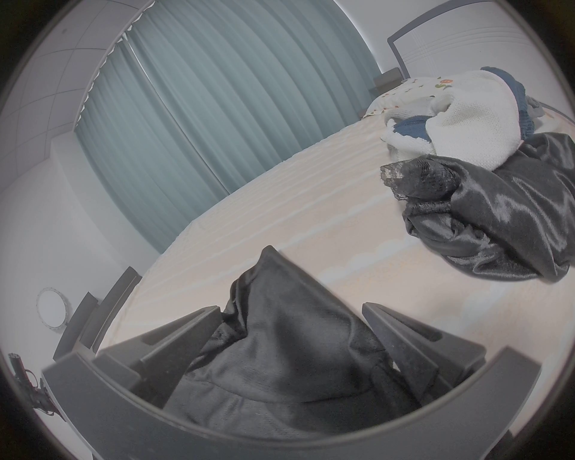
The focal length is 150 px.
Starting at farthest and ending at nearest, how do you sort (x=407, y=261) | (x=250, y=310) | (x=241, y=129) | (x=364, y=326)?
(x=241, y=129) > (x=250, y=310) > (x=407, y=261) > (x=364, y=326)

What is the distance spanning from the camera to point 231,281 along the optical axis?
0.210 metres

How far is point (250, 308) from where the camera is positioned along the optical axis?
14.8cm

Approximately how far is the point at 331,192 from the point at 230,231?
26.5 cm

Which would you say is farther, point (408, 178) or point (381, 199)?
point (381, 199)

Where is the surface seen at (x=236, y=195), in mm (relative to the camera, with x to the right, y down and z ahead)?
(-297, -207, 878)

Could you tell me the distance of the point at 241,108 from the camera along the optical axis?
1.021 metres

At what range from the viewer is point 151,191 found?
142.5 centimetres

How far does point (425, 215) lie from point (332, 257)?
8.9cm

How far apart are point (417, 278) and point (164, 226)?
2.328 m

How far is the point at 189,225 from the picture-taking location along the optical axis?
113.0cm

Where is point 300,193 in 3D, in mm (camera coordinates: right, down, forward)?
(29, -78, 324)

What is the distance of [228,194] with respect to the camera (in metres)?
1.437

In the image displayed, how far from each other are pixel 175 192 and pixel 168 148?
0.466m

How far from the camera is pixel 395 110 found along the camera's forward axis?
204 mm

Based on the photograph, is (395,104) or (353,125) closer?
(395,104)

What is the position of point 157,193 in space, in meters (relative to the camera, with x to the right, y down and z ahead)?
(-1.498, -0.420, 1.443)

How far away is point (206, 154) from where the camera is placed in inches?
48.49

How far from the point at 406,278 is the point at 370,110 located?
1031 millimetres

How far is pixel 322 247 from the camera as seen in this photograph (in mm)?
166

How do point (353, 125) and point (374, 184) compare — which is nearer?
point (374, 184)

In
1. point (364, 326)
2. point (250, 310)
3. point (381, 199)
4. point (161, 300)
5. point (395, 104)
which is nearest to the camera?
point (364, 326)

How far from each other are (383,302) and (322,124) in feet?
4.459
